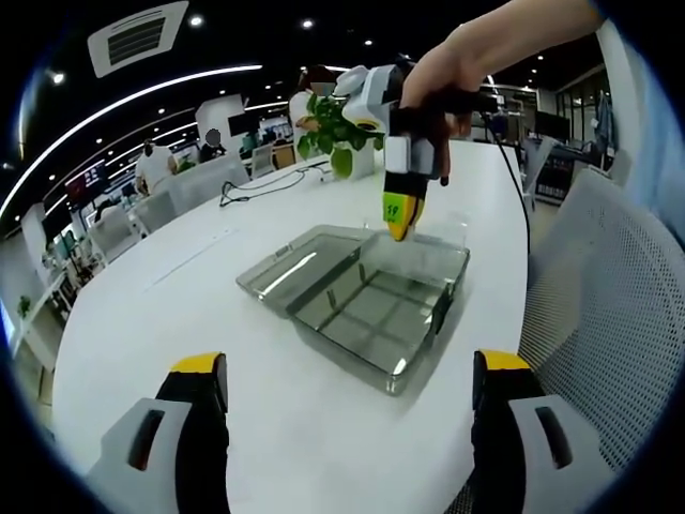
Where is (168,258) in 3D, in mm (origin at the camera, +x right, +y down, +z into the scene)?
(-466, 7, 452)

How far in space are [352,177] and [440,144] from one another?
0.516 m

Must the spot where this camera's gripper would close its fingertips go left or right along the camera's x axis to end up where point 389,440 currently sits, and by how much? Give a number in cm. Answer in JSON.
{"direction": "right", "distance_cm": 2.6}

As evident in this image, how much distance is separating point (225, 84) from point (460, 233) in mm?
5536

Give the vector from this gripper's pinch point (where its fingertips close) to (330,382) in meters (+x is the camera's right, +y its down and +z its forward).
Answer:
(-0.018, 0.049, 0.054)

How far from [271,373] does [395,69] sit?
0.324 meters

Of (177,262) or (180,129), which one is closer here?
(177,262)

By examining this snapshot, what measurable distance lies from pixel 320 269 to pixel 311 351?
0.327 ft

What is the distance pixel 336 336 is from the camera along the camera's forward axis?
0.210 metres

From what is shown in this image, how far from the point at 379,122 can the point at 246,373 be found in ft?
0.957

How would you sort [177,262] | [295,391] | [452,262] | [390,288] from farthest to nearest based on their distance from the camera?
[177,262] > [390,288] > [452,262] > [295,391]

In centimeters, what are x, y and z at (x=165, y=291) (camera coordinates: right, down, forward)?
(-34.9, 6.9, 32.5)

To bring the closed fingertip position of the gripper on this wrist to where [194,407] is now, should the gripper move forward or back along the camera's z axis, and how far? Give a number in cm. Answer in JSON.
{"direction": "back", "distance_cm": 6.4}

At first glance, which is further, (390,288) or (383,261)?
(383,261)

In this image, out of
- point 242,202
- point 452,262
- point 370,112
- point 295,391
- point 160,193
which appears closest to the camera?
point 295,391

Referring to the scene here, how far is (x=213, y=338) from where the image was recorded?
0.224m

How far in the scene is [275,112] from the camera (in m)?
4.507

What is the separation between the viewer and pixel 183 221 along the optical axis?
740mm

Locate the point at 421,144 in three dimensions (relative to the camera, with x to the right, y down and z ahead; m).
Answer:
(0.066, -0.101, 0.178)

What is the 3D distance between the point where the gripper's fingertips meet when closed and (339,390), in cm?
7.1

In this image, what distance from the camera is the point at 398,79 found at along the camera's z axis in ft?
0.567

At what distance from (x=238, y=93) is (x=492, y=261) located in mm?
6036

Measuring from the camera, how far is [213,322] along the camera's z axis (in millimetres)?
247

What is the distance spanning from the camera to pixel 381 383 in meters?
0.162

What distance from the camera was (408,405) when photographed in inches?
5.58

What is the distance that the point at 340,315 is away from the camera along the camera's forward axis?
9.20 inches

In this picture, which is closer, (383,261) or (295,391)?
(295,391)
